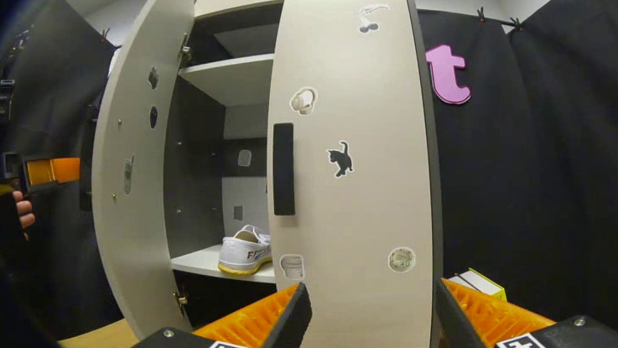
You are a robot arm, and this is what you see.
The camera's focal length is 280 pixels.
> At what distance from the camera does the white shoe appear?
about 47.0 cm
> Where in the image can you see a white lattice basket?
can't see any white lattice basket
> Which is nearer to the camera, would you say: point (164, 260) or point (274, 184)?
point (274, 184)
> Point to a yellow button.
no yellow button in this image
> How far does the camera sit from point (209, 37)?
about 58.5 cm
